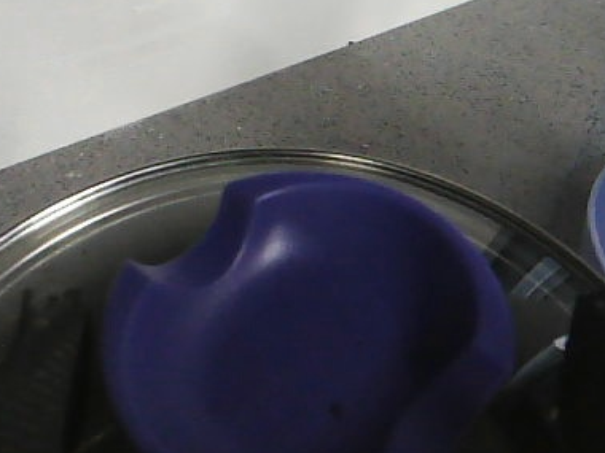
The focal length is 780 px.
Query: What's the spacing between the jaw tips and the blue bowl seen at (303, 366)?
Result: 0.6 cm
